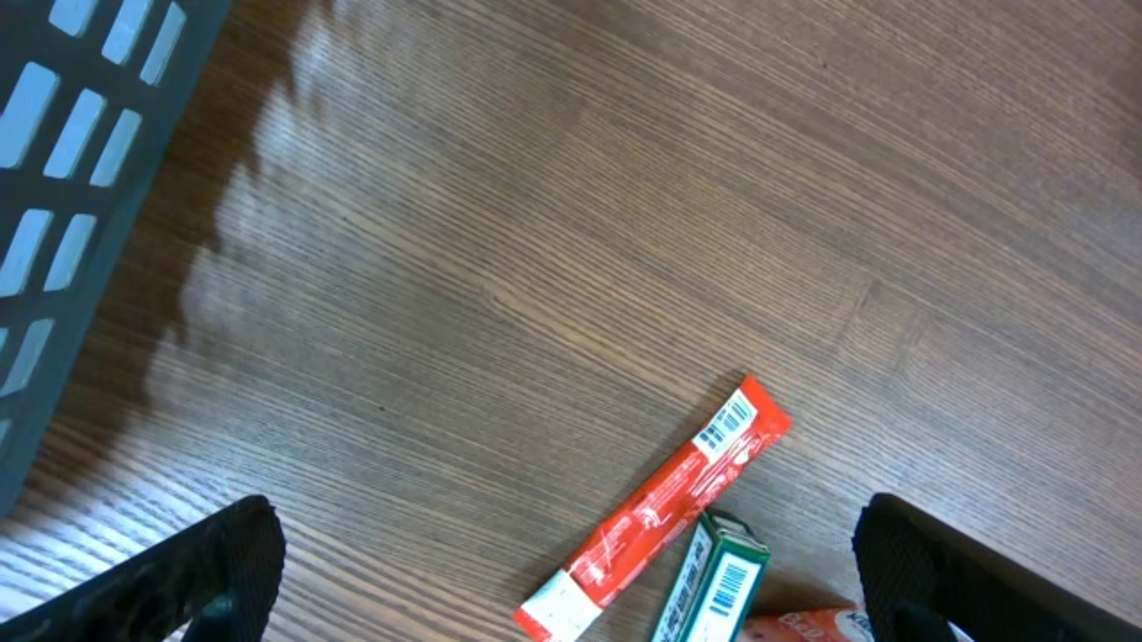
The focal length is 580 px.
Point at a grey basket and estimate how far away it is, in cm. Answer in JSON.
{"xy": [100, 56], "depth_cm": 15.6}
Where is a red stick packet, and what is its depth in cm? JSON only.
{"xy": [557, 614], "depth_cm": 26.1}
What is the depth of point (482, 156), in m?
0.250
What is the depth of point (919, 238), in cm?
28.4
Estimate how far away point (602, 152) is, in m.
0.258
